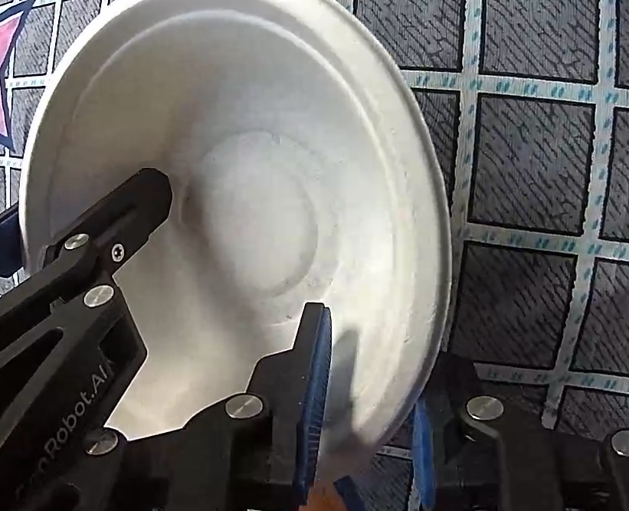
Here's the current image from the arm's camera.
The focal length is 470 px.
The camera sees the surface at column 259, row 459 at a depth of 74 mm.
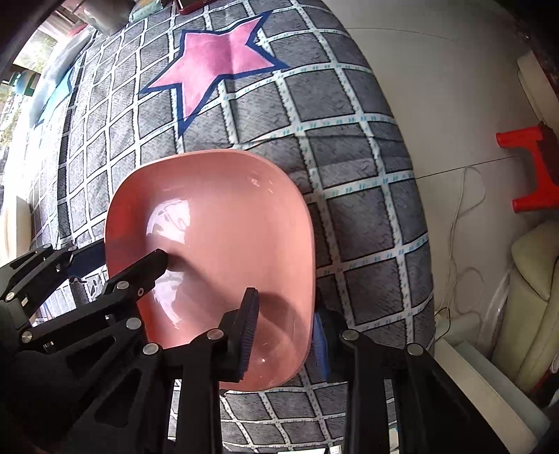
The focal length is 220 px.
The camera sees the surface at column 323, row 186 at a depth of 144 mm.
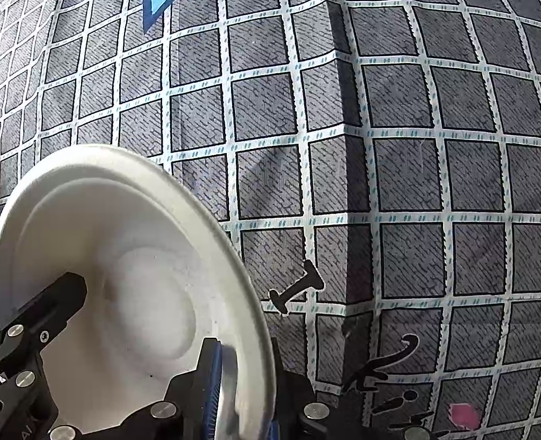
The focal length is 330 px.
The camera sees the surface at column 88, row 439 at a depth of 56 mm.
